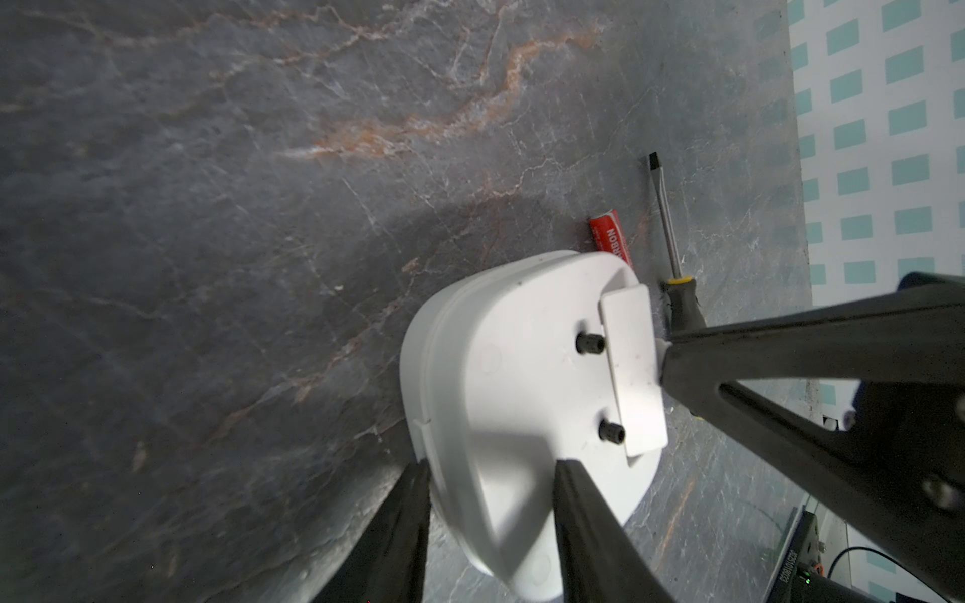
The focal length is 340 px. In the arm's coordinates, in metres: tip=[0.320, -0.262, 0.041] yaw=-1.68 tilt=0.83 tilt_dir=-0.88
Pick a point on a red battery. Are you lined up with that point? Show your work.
Red battery: at (604, 224)
Spot straight below the gripper: (487, 483)
Offset right in the picture ≈ 0.085 m
Offset up in the picture ≈ 0.088 m
Picture right, in the arm's axes = (cos(yaw), sin(yaw)) = (cos(-1.68), sin(-1.68)) = (-0.109, -0.994)
Picture up, in the arm's axes = (-sin(yaw), cos(yaw)) = (0.994, -0.109)
Move = offset right × picture right + offset up × picture up = 0.085 × (-0.109, -0.994) + 0.088 × (0.994, -0.109) = (0.078, -0.094) m
Target = tip + move = (0.320, -0.262) + (0.078, -0.094) = (0.398, -0.356) m
Distance to move = √(0.078² + (-0.094)²) = 0.122 m
Lined up (within 0.02 m)? 0.122 ≥ 0.02, so no
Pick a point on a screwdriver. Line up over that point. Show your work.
Screwdriver: at (681, 285)
Spot straight below the gripper: (487, 483)
Offset right in the picture ≈ 0.156 m
Offset up in the picture ≈ 0.063 m
Picture right, in the arm's axes = (cos(yaw), sin(yaw)) = (cos(-1.68), sin(-1.68)) = (-0.109, -0.994)
Picture up, in the arm's axes = (-sin(yaw), cos(yaw)) = (0.994, -0.109)
Move = offset right × picture right + offset up × picture up = 0.156 × (-0.109, -0.994) + 0.063 × (0.994, -0.109) = (0.046, -0.162) m
Target = tip + move = (0.320, -0.262) + (0.046, -0.162) = (0.366, -0.424) m
Distance to move = √(0.046² + (-0.162)²) = 0.168 m
Lined up to begin with (within 0.02 m)? 0.168 ≥ 0.02, so no
